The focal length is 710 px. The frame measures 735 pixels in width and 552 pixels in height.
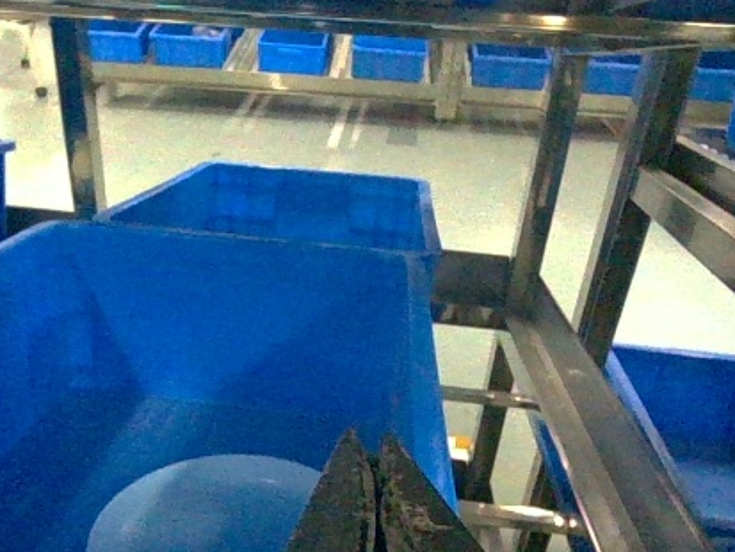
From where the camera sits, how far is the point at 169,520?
19.44 inches

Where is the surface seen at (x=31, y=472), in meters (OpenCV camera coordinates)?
(-0.260, 0.152, 0.525)

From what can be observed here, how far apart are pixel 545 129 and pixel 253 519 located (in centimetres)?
66.5

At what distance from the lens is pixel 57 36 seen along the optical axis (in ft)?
3.065

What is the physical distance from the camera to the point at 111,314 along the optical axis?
2.027 ft

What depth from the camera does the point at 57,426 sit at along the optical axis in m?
0.582

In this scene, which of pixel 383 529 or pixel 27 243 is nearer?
pixel 383 529

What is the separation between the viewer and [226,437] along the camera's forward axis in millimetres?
602

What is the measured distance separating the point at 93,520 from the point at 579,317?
0.727m

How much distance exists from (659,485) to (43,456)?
0.480 m

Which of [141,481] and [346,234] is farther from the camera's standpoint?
[346,234]

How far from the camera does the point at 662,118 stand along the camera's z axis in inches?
35.61

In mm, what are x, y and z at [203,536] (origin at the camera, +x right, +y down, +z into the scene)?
(-115, 183, 485)

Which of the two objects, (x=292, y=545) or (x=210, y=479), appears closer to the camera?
(x=292, y=545)

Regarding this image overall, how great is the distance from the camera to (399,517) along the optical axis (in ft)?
0.262

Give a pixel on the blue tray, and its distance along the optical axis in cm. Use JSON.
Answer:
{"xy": [200, 542], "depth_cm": 48.0}

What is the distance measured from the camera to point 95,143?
102.4cm

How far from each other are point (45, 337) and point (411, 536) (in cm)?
57.6
